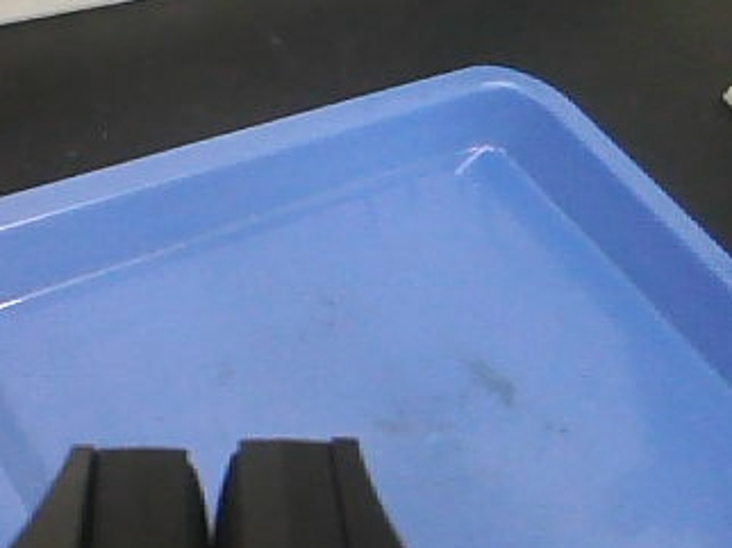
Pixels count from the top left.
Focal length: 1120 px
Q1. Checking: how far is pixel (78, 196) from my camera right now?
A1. 14.8 in

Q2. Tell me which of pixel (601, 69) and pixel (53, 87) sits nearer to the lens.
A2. pixel (53, 87)

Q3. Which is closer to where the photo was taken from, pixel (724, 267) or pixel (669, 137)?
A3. pixel (724, 267)

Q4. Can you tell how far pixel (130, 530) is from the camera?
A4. 3.6 in

